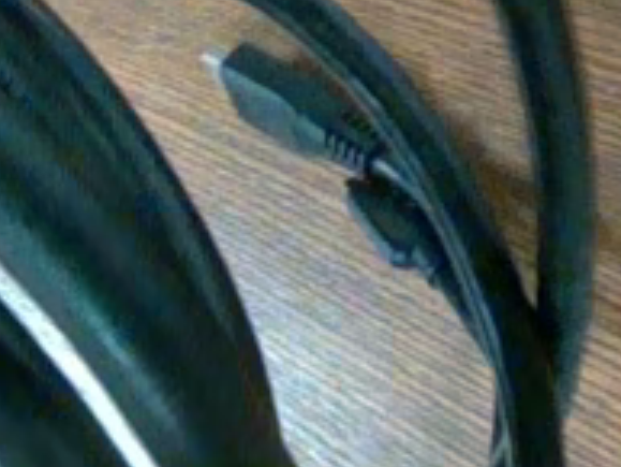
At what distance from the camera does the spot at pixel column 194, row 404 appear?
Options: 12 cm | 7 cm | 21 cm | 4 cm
7 cm
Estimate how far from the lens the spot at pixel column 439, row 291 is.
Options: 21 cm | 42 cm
21 cm
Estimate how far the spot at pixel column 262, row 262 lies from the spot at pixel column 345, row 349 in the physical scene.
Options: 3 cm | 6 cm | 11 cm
3 cm
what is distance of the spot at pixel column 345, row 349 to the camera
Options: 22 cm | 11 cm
22 cm
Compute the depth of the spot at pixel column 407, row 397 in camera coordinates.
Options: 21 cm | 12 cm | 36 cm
21 cm
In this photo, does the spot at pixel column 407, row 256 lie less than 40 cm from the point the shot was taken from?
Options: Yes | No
Yes
